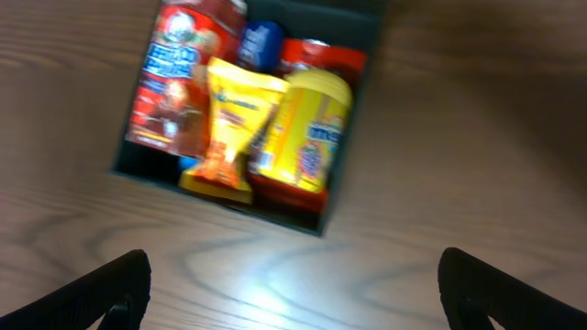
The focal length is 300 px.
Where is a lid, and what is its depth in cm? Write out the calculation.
Pixel: (318, 81)
Edges: (294, 74), (351, 93)
Size in pixels = √((351 - 294)² + (93 - 74)²) = 60 px
True size ≈ 5.0 cm
Depth = focal length × true size / size in pixels = 300 × 5.0 / 60 = 25.0 cm
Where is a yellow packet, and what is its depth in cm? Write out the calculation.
Pixel: (248, 92)
Edges: (210, 194), (249, 71)
Size in pixels = √((249 - 210)² + (194 - 71)²) = 129 px
True size ≈ 11.5 cm
Depth = focal length × true size / size in pixels = 300 × 11.5 / 129 = 26.7 cm
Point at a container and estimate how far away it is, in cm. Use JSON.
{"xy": [341, 22], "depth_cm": 27.3}
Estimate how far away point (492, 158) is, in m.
0.289
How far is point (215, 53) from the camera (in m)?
0.271
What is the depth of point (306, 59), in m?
0.315
